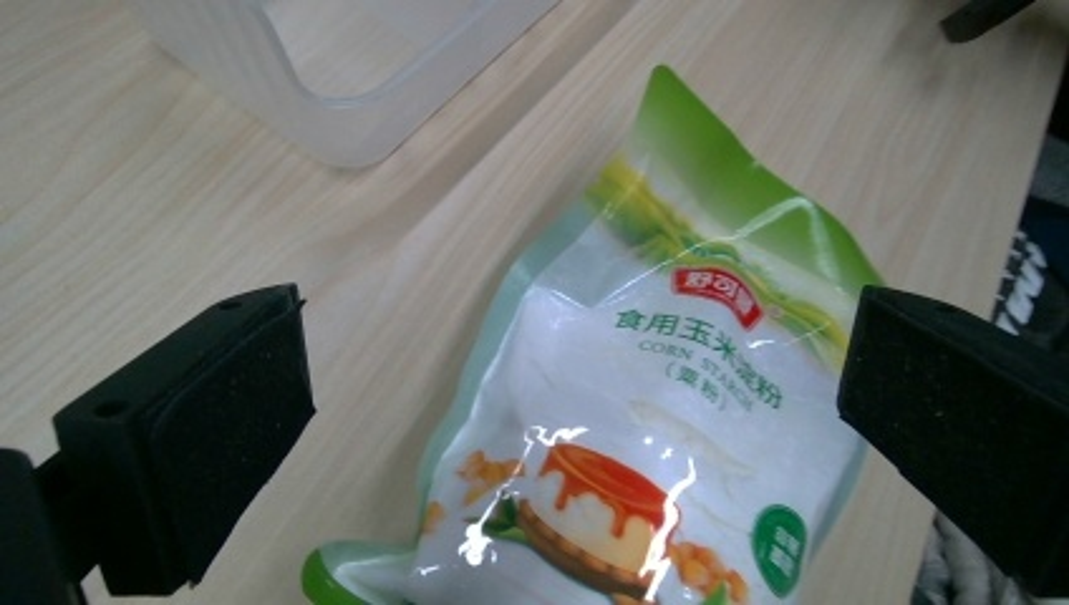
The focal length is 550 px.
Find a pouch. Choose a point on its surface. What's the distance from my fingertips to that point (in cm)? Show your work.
Where the fingertips would meet: at (584, 334), depth ≈ 11.2 cm
Pouch: at (654, 417), depth ≈ 16.7 cm
Forward = object depth - fingertip depth = 16.7 - 11.2 = 5.5 cm
Right of the fingertips ≈ 2.7 cm
Down from the fingertips ≈ 2.9 cm
Total distance = sqrt(forward^2 + right^2 + down^2) = sqrt(5.5^2 + 2.7^2 + 2.9^2) = 6.8 cm
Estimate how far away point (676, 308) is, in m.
0.20
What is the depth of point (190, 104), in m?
0.23
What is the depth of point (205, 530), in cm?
6.6
